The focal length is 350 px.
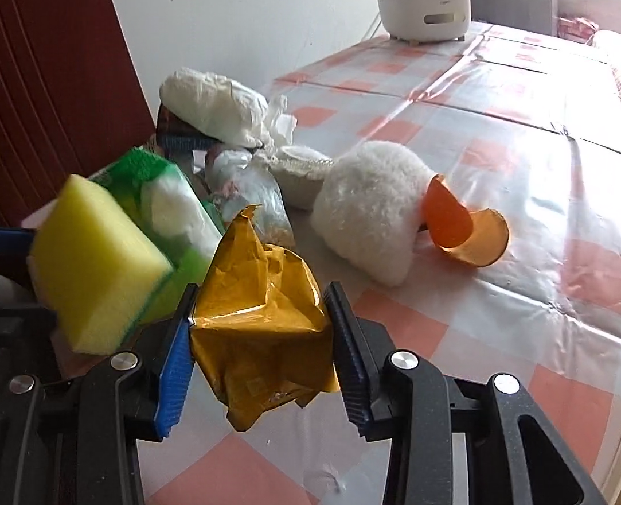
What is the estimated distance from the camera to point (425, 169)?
0.740 ft

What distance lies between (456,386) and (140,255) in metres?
0.13

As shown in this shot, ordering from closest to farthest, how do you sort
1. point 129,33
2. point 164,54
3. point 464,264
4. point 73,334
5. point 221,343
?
point 221,343 → point 73,334 → point 464,264 → point 129,33 → point 164,54

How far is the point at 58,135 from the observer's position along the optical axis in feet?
1.19

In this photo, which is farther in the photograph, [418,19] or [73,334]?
[418,19]

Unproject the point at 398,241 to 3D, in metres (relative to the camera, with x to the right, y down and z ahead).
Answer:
(0.051, -0.006, 0.198)

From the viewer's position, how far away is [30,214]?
377 millimetres

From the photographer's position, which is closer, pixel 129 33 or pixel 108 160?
pixel 108 160

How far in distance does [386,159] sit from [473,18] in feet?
7.02

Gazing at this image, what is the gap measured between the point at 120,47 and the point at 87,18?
66 mm

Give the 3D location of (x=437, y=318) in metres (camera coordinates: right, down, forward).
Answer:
(0.073, 0.038, 0.191)

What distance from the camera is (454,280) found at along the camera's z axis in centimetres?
20.7

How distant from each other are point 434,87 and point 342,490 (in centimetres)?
48.1

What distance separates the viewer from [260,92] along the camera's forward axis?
1.664ft

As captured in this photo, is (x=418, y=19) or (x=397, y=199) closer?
(x=397, y=199)

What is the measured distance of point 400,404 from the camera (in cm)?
7.5

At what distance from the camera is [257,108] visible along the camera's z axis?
0.24 meters

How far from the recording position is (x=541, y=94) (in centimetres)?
39.2

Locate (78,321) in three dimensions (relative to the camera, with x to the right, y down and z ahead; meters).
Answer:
(-0.104, 0.035, 0.134)

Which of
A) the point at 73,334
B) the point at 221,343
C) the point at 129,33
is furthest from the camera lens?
the point at 129,33

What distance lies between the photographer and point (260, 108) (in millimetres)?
239

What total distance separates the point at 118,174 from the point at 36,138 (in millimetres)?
269

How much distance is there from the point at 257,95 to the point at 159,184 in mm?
110
